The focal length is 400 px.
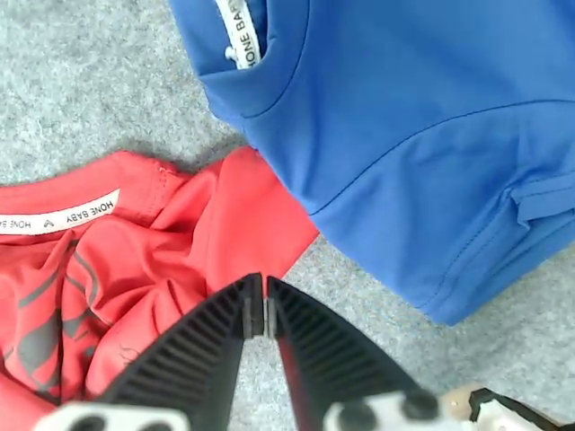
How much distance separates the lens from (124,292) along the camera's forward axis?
0.211 metres

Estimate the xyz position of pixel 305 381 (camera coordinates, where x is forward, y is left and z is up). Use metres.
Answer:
(0.088, -0.004, -0.036)

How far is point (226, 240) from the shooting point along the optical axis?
0.620ft

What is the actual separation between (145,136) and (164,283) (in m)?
0.075

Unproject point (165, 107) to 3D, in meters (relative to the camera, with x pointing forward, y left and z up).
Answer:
(0.198, 0.059, 0.053)

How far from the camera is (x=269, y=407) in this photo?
258mm

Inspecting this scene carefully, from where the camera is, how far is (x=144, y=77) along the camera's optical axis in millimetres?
194

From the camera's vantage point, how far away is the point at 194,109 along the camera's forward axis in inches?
7.80

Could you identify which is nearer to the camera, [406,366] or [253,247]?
[253,247]

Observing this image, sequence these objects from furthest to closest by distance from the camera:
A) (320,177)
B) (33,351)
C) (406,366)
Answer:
(406,366), (33,351), (320,177)

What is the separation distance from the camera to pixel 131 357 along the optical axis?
198 millimetres

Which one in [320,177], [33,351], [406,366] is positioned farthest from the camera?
[406,366]

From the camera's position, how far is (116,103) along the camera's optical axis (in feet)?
0.649

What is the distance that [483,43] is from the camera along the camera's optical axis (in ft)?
0.595

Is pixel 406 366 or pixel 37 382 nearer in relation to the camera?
pixel 37 382

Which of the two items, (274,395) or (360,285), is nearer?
(360,285)

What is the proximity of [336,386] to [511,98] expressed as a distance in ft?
0.543

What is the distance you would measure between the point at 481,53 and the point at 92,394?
26.6cm

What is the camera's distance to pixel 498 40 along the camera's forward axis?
181mm

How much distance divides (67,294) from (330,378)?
16.9 centimetres

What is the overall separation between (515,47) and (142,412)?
20.1cm

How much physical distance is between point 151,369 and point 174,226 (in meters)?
0.121

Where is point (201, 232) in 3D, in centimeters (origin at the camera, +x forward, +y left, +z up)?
(18.9, 3.9, -0.7)
